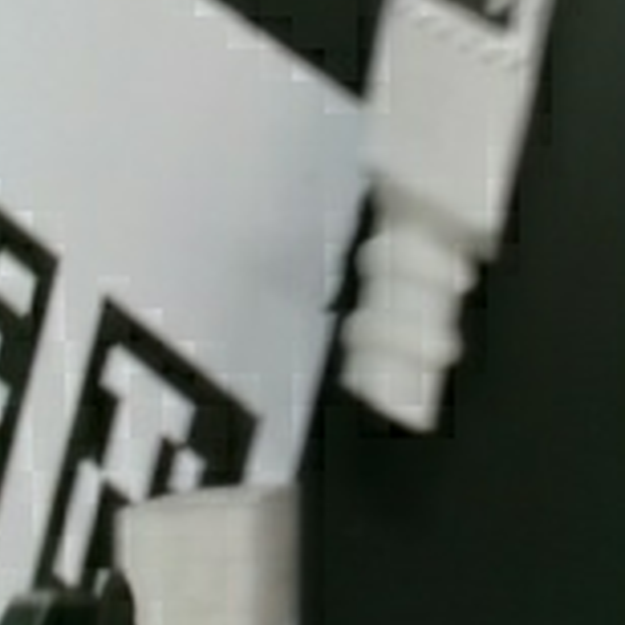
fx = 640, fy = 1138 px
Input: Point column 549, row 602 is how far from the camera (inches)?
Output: Roughly 5.7 in.
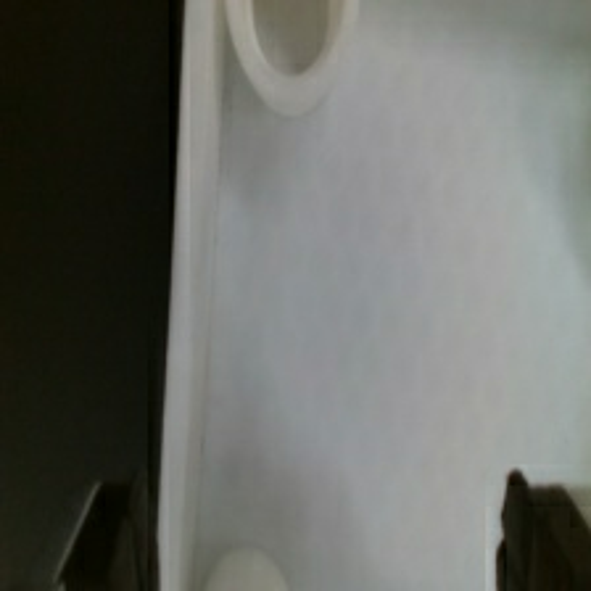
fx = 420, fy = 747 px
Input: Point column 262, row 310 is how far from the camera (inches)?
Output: Roughly 5.5 in.
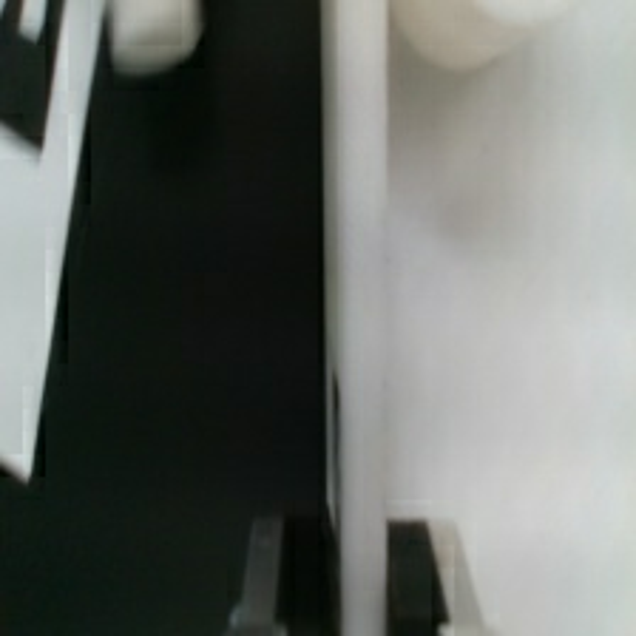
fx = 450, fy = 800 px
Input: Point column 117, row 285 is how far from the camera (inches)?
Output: Roughly 5.4 in.
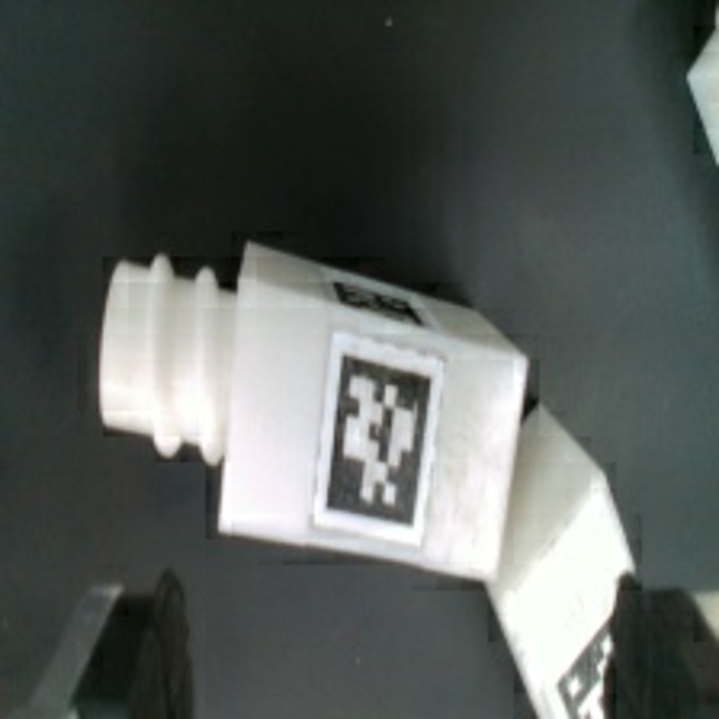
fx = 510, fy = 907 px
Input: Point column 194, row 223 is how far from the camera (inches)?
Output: Roughly 4.9 in.
